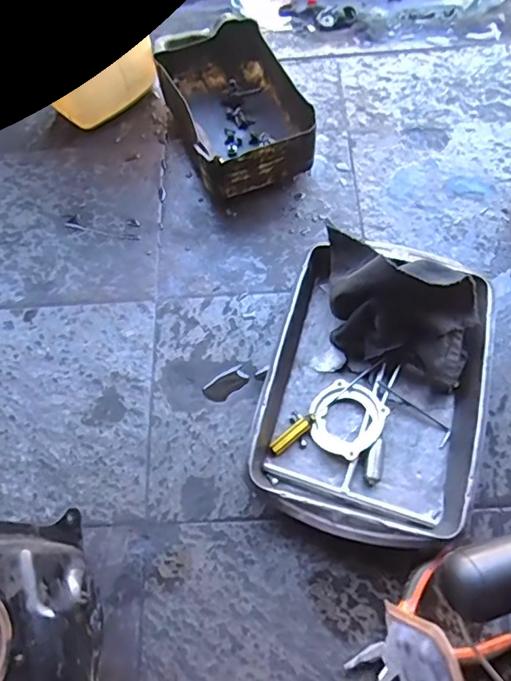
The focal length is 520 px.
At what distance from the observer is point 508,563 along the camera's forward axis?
0.649 feet

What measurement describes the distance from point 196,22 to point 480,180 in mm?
641

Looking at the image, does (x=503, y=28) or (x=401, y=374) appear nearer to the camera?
(x=401, y=374)

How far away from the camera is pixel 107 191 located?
0.81m

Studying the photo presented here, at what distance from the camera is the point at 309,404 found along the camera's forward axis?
2.133 ft

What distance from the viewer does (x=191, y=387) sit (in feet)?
2.18

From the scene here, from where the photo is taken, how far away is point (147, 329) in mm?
704

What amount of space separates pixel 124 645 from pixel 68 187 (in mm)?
638

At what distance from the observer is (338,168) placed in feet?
2.63

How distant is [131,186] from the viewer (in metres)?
0.81

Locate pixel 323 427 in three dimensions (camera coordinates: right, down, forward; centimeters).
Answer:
(8.1, 10.4, 62.2)

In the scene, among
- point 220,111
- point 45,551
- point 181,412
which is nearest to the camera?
point 45,551

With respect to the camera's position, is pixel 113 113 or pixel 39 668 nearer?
pixel 39 668

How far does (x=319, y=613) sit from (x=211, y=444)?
218 mm

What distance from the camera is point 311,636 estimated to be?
0.54 meters

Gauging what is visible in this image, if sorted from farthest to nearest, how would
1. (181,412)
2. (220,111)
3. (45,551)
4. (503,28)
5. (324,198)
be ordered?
1. (503,28)
2. (220,111)
3. (324,198)
4. (181,412)
5. (45,551)

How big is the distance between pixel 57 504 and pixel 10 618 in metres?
0.21

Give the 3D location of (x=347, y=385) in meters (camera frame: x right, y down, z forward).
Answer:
(0.113, 0.055, 0.638)

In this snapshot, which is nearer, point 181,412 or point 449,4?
point 181,412

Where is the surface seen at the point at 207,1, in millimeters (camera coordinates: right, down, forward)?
(-99, -701, 1078)

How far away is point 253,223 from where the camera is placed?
77.0 cm

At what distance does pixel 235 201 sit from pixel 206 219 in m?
0.05

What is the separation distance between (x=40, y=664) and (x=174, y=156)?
27.64 inches
